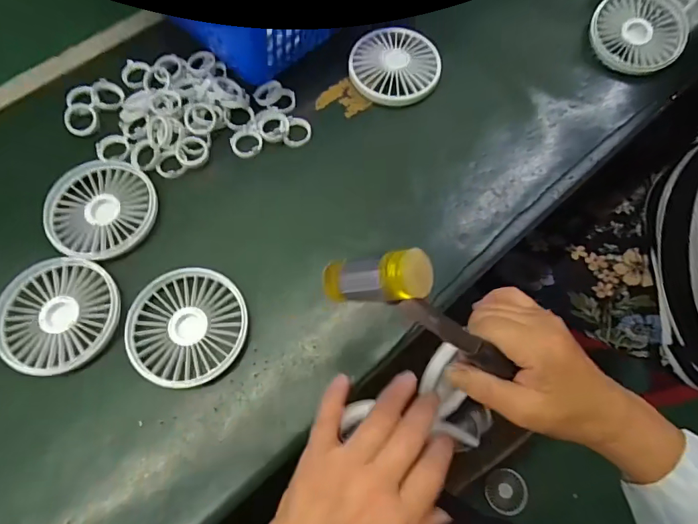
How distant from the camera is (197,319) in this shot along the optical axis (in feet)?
1.08

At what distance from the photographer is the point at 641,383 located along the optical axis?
79.4 centimetres

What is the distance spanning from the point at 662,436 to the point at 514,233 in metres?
0.17

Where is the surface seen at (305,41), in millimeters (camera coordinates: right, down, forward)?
(-39, -200, 399)

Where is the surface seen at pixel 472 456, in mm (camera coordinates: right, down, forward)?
(253, 398, 903)

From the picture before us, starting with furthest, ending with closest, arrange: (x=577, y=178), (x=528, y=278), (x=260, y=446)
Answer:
(x=528, y=278) → (x=577, y=178) → (x=260, y=446)

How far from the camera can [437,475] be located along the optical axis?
0.28m

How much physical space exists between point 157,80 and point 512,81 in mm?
332

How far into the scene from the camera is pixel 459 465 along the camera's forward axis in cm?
90.6

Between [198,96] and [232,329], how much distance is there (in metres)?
0.21

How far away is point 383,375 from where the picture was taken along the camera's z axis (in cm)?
33.1

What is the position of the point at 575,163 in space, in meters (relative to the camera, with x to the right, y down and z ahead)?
(0.196, -0.085, 0.382)

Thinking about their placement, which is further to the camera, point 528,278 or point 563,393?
point 528,278

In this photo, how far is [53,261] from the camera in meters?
0.34

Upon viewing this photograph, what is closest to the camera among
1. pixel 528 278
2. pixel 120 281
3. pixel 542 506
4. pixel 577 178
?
pixel 120 281

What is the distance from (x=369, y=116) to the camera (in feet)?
1.33

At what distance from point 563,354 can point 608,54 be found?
299mm

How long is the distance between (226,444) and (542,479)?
0.84 metres

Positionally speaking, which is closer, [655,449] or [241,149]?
[655,449]

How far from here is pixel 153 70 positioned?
1.336 ft

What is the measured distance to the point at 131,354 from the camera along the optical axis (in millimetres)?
317

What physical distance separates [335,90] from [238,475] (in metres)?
0.33

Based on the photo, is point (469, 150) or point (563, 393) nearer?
point (563, 393)
